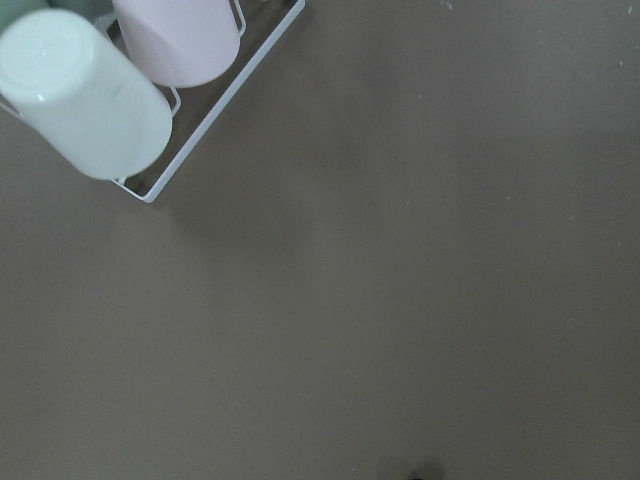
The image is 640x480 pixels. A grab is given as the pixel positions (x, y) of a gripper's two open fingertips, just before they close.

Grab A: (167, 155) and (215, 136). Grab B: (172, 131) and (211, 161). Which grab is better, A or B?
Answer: B

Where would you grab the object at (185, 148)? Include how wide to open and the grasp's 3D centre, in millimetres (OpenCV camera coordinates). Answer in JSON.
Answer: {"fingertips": [[172, 145], [197, 162]], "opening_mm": 26, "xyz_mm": [-112, -74, 386]}

